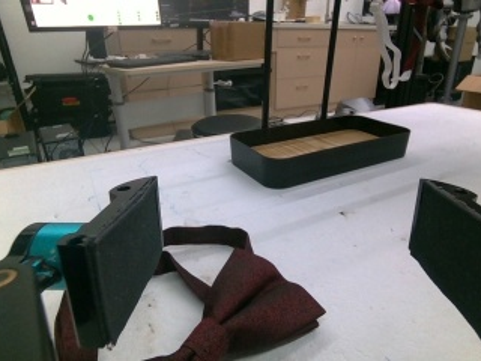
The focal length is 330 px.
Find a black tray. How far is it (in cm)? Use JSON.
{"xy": [287, 172], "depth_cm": 30.2}
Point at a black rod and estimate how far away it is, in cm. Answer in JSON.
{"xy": [332, 35], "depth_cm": 40.1}
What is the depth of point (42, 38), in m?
2.477
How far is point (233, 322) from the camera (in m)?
0.138
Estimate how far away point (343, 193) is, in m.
0.297
